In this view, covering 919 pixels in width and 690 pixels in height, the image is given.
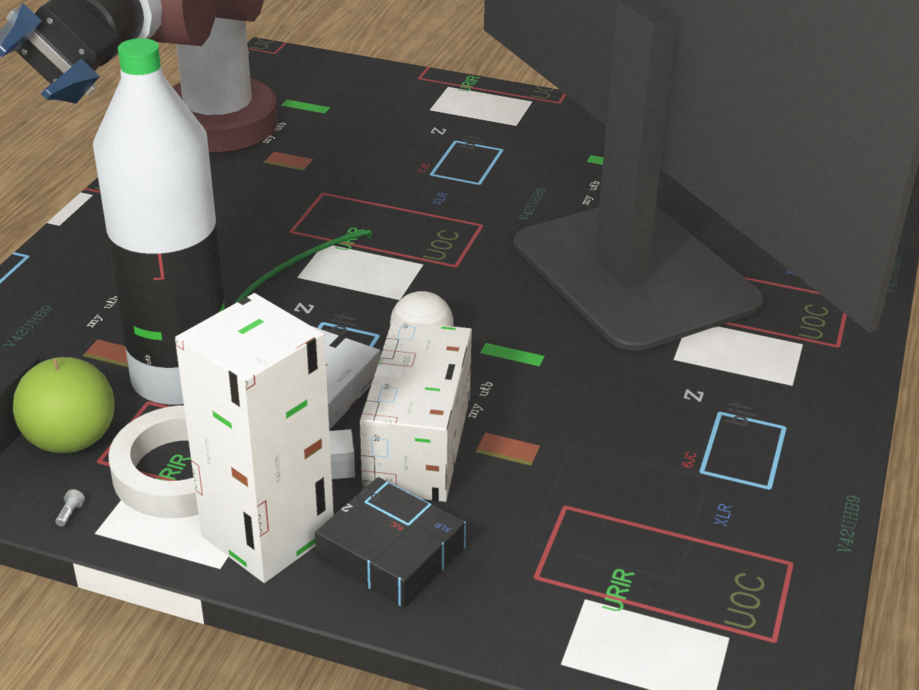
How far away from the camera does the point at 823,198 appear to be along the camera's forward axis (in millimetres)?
1073

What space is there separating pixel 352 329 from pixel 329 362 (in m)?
0.093

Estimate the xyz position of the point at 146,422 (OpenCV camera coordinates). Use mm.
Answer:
(-257, 63, 1136)

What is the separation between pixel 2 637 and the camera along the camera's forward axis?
6.235ft

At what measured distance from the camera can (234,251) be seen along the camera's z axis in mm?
1383

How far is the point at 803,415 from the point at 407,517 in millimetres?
375

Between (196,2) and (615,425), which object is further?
(196,2)

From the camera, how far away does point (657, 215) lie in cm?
143.2

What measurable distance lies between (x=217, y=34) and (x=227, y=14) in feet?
0.095

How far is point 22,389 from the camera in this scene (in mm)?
1105

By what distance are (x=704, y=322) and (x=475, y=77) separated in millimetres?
559

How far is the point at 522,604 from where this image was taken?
1016 mm

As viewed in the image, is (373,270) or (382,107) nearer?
(373,270)

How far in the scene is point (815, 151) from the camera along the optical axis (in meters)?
1.066

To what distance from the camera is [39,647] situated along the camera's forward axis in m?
1.888

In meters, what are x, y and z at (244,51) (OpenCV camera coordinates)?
(-0.236, -0.322, 1.524)

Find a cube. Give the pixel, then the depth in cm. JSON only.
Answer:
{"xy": [341, 454], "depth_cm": 110.5}

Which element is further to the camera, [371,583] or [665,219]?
[665,219]
